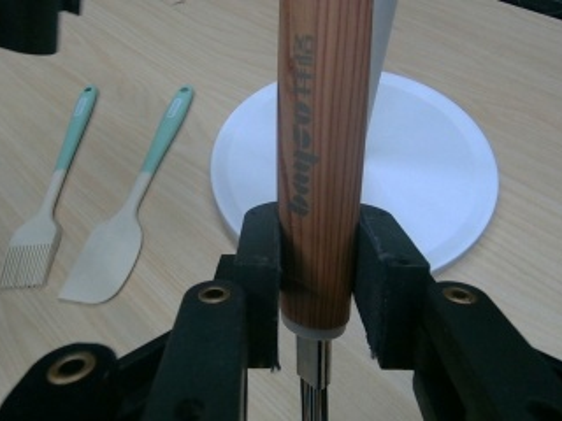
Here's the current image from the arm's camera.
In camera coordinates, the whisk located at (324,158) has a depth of 2.8 in.
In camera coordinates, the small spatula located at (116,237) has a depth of 10.5 in.
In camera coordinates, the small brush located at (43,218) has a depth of 10.8 in.
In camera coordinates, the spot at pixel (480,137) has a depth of 11.4 in.
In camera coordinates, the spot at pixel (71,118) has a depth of 13.2 in.
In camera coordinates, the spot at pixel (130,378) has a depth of 2.4 in.
